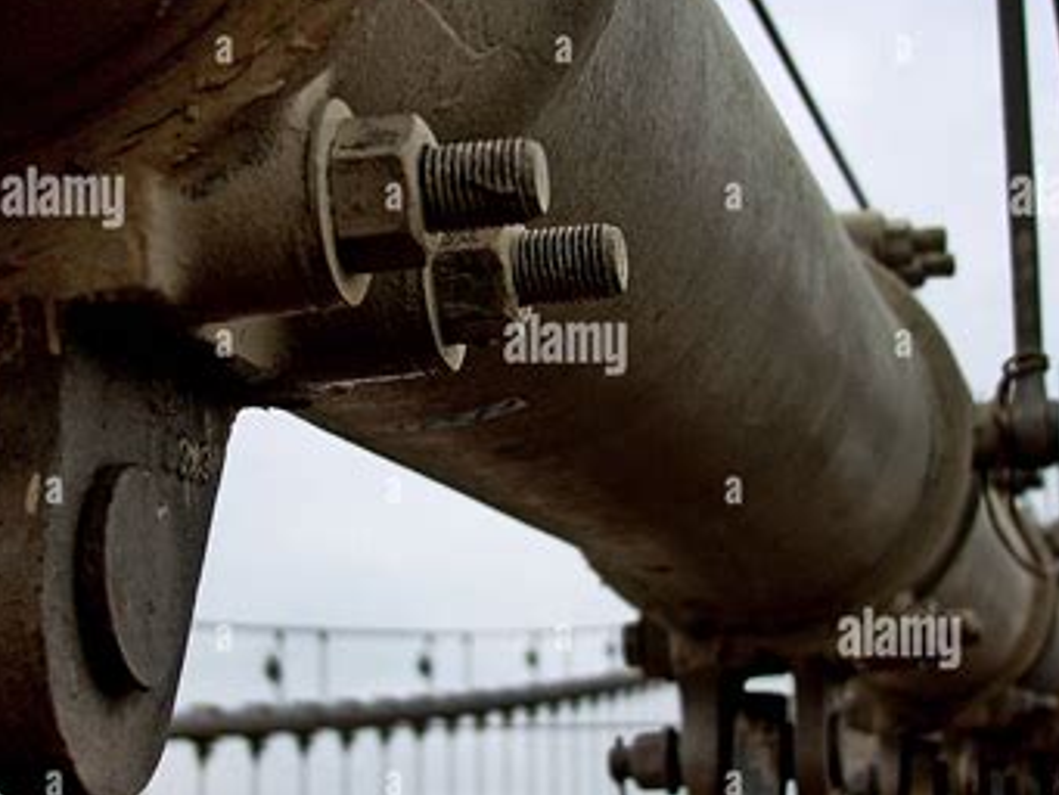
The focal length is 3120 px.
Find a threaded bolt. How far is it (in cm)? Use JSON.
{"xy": [482, 184], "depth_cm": 120.2}
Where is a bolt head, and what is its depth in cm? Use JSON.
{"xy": [380, 194], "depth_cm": 118.3}
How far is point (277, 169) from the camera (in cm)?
117.4
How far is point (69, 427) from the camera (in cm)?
116.3
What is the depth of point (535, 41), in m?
1.321
